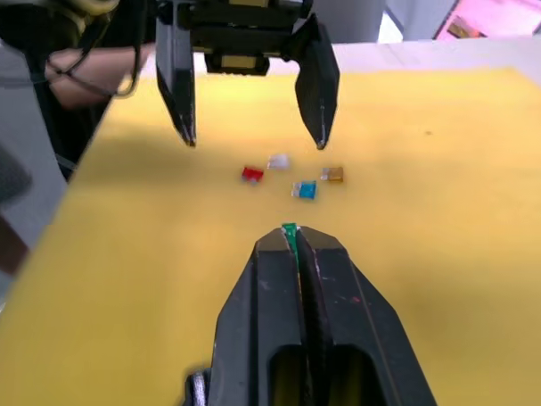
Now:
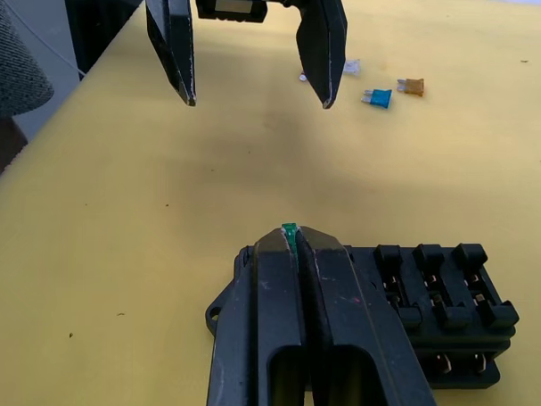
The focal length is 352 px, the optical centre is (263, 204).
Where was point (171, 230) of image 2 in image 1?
[141, 352]
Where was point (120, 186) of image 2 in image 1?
[96, 315]
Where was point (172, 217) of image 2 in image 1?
[141, 339]
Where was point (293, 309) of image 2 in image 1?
on the gripper
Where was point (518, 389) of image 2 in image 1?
out of view
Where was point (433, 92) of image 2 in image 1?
[358, 175]
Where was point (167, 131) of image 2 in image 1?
[132, 253]
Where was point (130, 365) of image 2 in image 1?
out of view
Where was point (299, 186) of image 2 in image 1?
hidden
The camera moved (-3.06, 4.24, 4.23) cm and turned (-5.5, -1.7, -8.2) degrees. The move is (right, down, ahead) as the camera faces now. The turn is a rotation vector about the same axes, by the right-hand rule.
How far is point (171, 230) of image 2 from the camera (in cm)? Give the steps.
Same point in image 1: (141, 352)
Lens distortion: small
Corrected for the turn = (141, 352) rotated by (5.5, 1.7, 8.2) degrees = (140, 295)
Parallax in y = 295 - 230 = 65 px
Pixels from centre = 295 - 204 = 91 px
Depth = (focal length * move down - pixels from centre * move ahead) / parallax = (352 * 4.24 - 91 * 4.23) / 65 = (1492.48 - 384.93) / 65 = 1107.55 / 65 = 17.0 cm
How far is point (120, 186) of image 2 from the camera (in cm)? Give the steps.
Same point in image 1: (96, 315)
Lens distortion: small
Corrected for the turn = (96, 315) rotated by (5.5, 1.7, 8.2) degrees = (101, 255)
Parallax in y = 255 - 186 = 69 px
Pixels from centre = 255 - 204 = 51 px
Depth = (focal length * move down - pixels from centre * move ahead) / parallax = (352 * 4.24 - 51 * 4.23) / 69 = (1492.48 - 215.73) / 69 = 1276.75 / 69 = 18.5 cm
